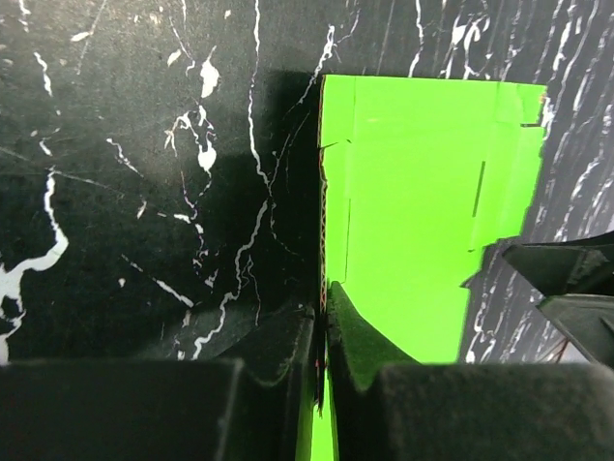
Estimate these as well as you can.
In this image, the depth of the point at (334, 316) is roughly 4 inches.
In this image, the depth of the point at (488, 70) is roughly 8 inches.
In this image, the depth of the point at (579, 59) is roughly 11 inches.
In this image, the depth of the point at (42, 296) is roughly 4 inches.
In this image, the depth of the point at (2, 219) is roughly 4 inches.
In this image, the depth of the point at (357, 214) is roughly 6 inches.
